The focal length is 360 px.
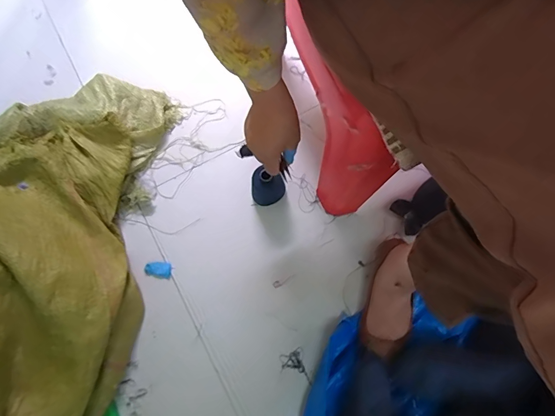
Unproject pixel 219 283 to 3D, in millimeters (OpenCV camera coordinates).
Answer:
(-114, 150, 718)

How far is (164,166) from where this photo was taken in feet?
2.50

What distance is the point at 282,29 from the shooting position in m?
0.39

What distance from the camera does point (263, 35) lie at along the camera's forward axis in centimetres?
37.8

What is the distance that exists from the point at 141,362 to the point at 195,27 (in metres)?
0.77

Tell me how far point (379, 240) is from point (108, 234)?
0.53 metres

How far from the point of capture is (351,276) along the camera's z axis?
2.337 ft

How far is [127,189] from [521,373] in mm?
762

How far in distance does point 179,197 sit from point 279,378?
0.40 meters

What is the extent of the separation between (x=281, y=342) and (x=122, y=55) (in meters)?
0.77

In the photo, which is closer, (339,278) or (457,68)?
(457,68)

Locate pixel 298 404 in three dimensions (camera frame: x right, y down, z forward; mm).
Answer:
(39, 358, 663)

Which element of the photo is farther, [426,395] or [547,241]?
[426,395]

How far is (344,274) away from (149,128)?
0.50 metres

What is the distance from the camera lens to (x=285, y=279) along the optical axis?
717 millimetres

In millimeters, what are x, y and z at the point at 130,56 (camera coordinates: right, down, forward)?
(-364, -377, 903)

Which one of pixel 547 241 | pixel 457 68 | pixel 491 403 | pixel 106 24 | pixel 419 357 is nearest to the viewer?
pixel 547 241

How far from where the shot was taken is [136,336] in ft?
2.24

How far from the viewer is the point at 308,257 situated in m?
0.73

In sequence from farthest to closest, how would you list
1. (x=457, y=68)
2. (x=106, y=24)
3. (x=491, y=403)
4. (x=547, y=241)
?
(x=106, y=24) > (x=491, y=403) > (x=457, y=68) > (x=547, y=241)

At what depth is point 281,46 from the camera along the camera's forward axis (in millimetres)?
401

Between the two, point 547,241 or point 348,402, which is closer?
point 547,241

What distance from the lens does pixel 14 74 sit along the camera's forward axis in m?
0.83
